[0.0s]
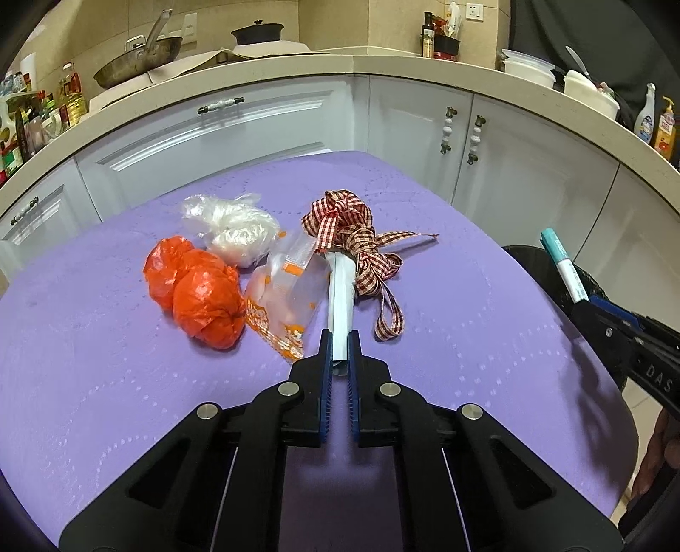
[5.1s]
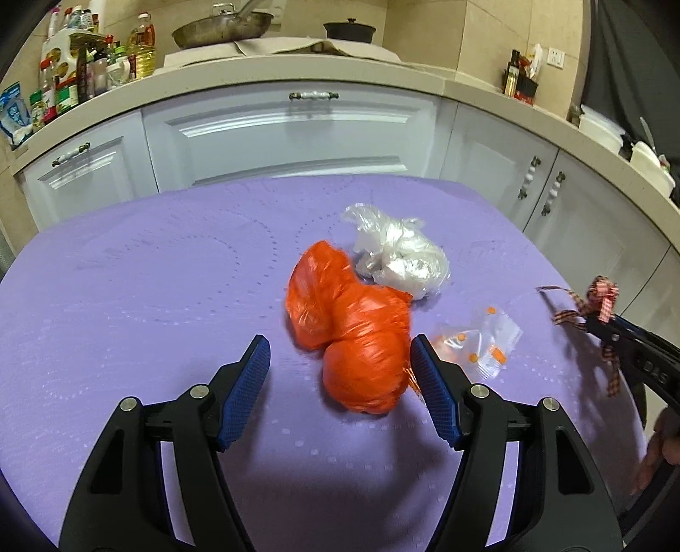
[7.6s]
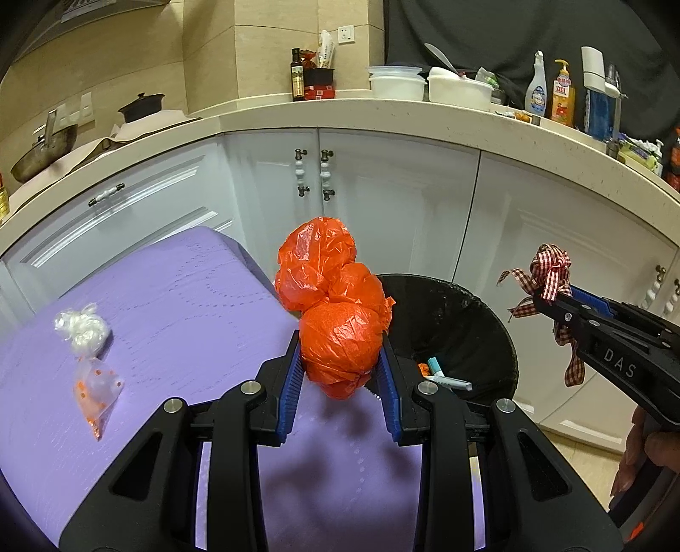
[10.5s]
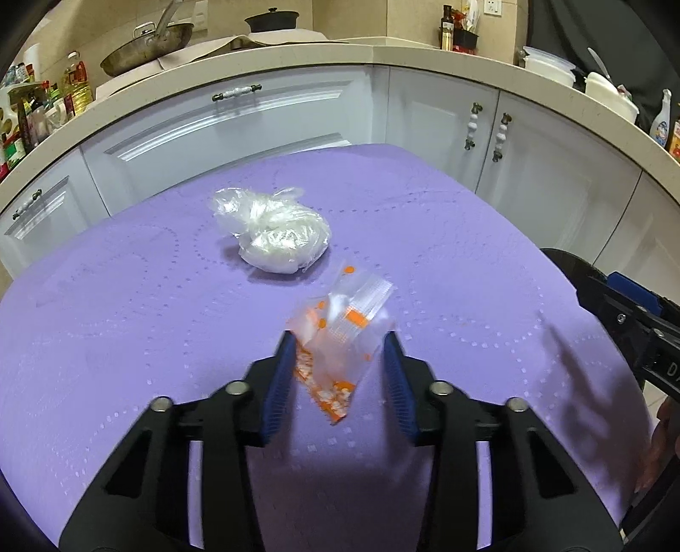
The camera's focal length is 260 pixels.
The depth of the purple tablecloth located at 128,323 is 14.2 cm.
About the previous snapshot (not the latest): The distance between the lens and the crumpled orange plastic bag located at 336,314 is 10.9 cm.
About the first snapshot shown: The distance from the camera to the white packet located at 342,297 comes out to 14.1 cm.
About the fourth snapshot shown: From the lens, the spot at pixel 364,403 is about 11.5 cm away.
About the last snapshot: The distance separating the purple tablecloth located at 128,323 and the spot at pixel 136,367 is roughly 4.1 cm.
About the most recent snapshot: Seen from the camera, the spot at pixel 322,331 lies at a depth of 12.2 cm.
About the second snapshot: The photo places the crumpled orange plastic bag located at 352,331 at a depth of 11.8 cm.
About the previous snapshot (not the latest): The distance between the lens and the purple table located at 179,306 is 23.8 cm.
